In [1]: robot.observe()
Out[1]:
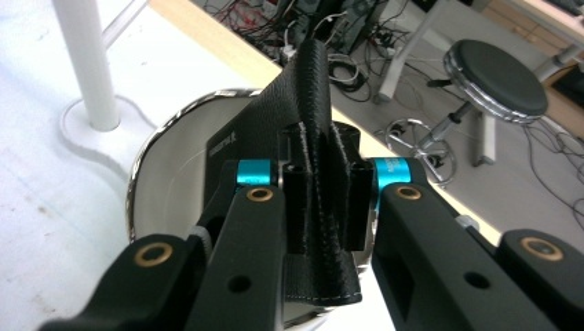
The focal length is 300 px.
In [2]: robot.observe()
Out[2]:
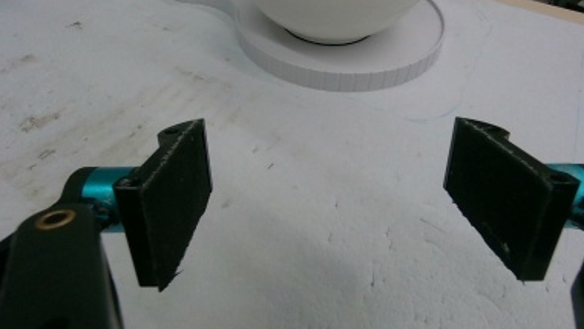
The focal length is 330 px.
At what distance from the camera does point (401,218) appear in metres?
The camera is separated from point (401,218) by 0.17m.

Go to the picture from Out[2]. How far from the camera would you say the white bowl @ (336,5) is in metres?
The camera is separated from the white bowl @ (336,5) by 0.19m.

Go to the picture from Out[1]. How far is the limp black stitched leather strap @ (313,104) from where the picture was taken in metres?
Along the camera's viewing axis, the limp black stitched leather strap @ (313,104) is 0.11m out.

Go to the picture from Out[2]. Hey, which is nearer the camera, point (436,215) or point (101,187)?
Depth-wise, of point (436,215) and point (101,187), the nearer is point (101,187).

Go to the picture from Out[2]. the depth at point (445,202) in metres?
Judging by eye, point (445,202) is 0.17m from the camera.

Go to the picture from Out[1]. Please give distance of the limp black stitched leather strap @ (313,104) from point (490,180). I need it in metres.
The distance of the limp black stitched leather strap @ (313,104) from point (490,180) is about 1.60m.

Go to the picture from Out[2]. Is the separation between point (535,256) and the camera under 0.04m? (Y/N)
N.

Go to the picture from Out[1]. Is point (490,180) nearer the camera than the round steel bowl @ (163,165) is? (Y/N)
N.

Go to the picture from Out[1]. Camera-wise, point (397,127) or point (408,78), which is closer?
Between point (408,78) and point (397,127), the nearer to the camera turns out to be point (397,127).

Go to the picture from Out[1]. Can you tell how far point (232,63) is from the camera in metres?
From the lens, point (232,63) is about 0.36m away.

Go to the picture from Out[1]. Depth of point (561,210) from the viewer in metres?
The range from the camera to point (561,210) is 1.46m.

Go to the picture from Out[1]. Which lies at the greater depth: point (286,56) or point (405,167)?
Seen from the camera, of point (286,56) and point (405,167) the further one is point (286,56).

